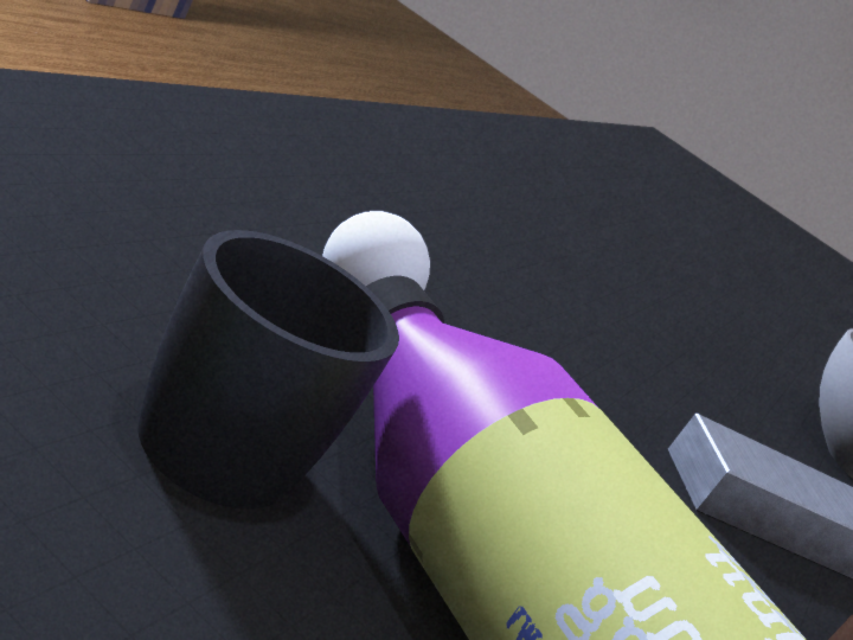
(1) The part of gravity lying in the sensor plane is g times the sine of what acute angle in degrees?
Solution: 68 deg
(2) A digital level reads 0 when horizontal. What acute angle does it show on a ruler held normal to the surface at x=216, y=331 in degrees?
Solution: 1 deg
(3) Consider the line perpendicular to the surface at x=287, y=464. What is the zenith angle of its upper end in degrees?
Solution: 83 deg
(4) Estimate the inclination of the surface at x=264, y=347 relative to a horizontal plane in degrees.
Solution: 90 deg
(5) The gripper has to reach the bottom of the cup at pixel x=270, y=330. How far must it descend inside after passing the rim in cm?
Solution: 4.9 cm
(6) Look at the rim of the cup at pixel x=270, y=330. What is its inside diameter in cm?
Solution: 4.7 cm
